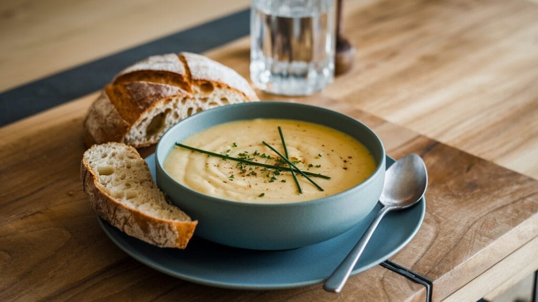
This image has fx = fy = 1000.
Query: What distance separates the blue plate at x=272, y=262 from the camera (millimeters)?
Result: Roughly 668 mm.
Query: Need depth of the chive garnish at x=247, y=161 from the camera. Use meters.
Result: Somewhere near 0.712 m.
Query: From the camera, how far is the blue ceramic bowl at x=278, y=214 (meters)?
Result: Looks like 0.644 m.
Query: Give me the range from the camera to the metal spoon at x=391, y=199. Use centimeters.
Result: Around 72.9 cm.
